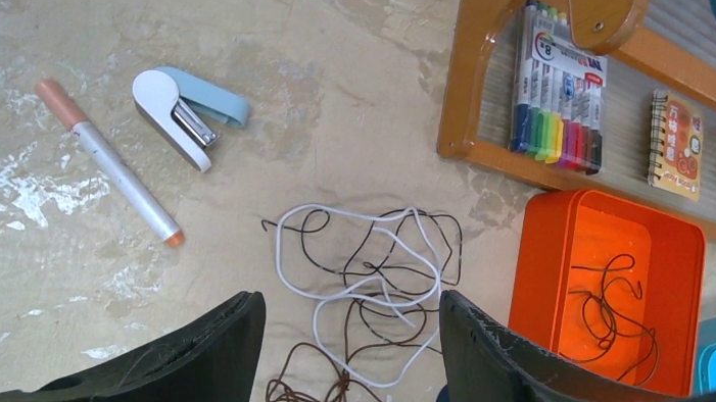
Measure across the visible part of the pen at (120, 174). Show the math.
Real span ≈ 12.5 cm
Edge pixels: (41, 81), (180, 244)
Apparent span = √((180 - 41)² + (244 - 81)²) = 214 px
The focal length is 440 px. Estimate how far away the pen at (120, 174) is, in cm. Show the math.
Depth = focal length × real span / apparent span = 440 × 12.5 / 214 = 25.7 cm
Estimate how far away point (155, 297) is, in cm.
28.8
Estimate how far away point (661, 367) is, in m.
0.449
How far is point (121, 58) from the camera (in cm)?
28.3
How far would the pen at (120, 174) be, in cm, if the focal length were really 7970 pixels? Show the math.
Depth = focal length × real span / apparent span = 7970 × 12.5 / 214 = 465.5 cm
